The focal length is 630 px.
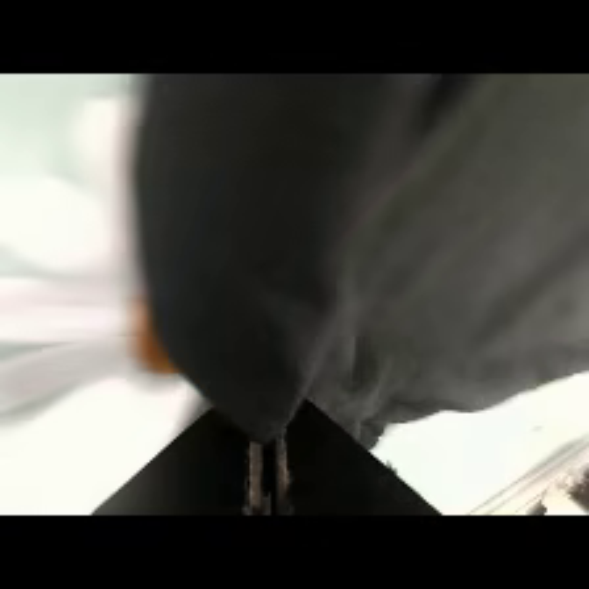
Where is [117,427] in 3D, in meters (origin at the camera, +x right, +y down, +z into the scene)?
(-0.040, 0.031, 0.162)

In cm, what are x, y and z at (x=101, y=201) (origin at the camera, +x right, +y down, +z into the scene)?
(-3.5, -2.1, 12.9)

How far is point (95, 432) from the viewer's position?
0.16 meters

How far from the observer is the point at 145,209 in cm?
13.6

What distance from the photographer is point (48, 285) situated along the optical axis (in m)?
0.13

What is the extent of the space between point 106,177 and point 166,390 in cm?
6.3

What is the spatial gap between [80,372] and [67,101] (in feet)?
0.20

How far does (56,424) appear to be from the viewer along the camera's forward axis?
148 mm

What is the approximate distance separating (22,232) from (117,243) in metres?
0.02

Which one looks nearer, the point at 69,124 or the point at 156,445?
the point at 69,124

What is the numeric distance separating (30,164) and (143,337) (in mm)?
52

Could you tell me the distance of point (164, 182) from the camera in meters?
0.13

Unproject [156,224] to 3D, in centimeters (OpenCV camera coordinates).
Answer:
(-2.6, -1.8, 13.8)

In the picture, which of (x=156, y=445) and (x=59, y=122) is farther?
(x=156, y=445)

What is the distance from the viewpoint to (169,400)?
0.17 m

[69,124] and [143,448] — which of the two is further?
[143,448]

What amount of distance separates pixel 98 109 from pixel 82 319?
0.150ft

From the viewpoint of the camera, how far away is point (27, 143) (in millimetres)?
113

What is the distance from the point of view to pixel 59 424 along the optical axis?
0.487 feet

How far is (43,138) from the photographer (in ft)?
0.38
